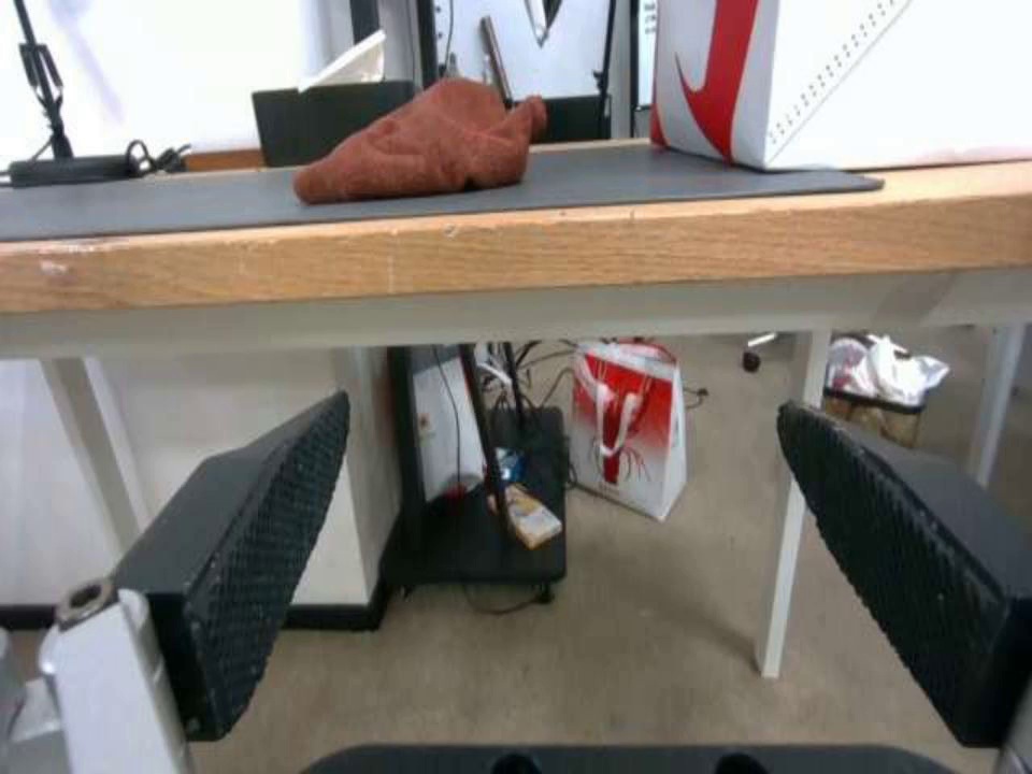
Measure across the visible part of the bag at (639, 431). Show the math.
Physical span: about 31.8 cm
Edges: (570, 431), (685, 431)
Span in the image = 685 - 570 = 115 px
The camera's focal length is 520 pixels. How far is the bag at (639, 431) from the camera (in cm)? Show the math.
Distance from the camera = focal length * physical span / span in the image = 520 * 31.8 / 115 = 143.8 cm
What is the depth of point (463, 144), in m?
0.28
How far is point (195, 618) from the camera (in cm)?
6.9
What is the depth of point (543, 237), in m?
0.22
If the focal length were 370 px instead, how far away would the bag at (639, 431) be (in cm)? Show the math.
Distance from the camera = focal length * physical span / span in the image = 370 * 31.8 / 115 = 102.3 cm
